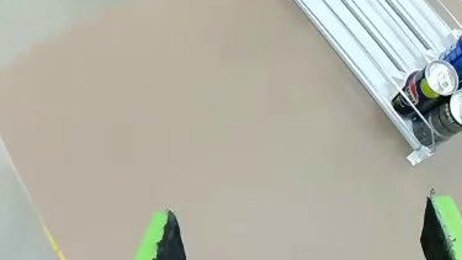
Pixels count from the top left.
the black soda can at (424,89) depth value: 23 in.
